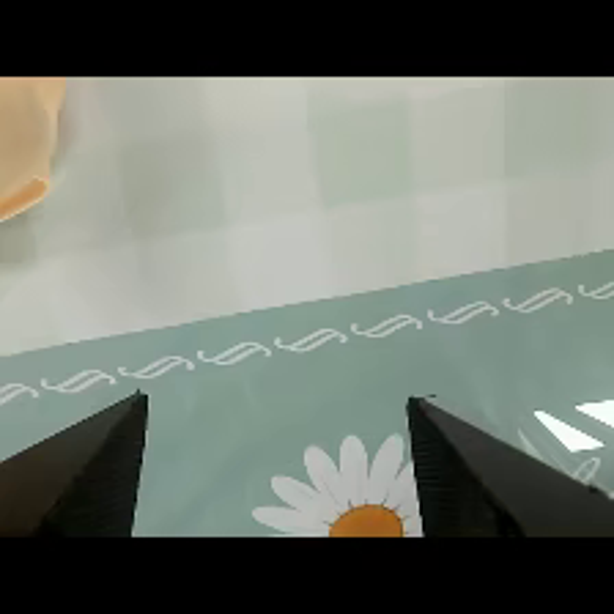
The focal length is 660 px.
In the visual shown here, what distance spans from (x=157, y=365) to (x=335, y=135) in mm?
126

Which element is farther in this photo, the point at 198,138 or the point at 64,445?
the point at 198,138

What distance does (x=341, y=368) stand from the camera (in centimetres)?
30.3

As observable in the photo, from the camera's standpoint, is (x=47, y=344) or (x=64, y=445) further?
(x=47, y=344)

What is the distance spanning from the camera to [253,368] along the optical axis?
0.299 m

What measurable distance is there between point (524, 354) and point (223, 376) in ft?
0.465

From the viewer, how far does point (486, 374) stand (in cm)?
31.1

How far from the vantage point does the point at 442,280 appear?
0.962 feet

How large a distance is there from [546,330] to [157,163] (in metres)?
0.191

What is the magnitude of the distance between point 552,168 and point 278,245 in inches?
4.77

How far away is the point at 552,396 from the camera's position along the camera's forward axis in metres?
0.320

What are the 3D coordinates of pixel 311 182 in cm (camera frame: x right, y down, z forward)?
(1.0, -5.6, 27.2)

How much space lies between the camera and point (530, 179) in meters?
0.281

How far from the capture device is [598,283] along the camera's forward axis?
0.301 metres

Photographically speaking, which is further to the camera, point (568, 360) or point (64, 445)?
point (568, 360)

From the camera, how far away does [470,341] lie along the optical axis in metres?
0.305

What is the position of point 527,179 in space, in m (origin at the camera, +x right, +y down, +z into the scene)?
(0.103, -0.059, 0.281)

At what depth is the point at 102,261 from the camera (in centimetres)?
27.5

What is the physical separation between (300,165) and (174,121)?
5.3 centimetres

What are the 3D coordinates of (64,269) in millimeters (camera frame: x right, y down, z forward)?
(-92, -20, 275)

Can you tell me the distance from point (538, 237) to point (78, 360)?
0.688 ft
